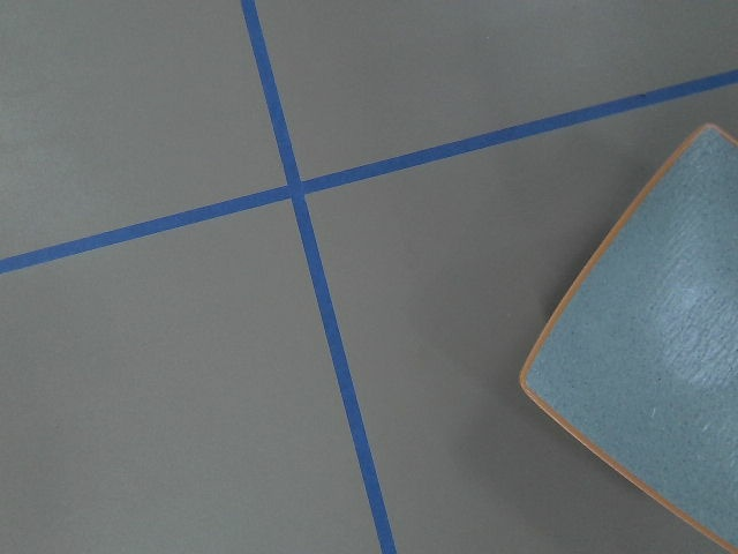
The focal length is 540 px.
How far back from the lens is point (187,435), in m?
0.383 m
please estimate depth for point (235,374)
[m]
0.386 m
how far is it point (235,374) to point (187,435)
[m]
0.055 m
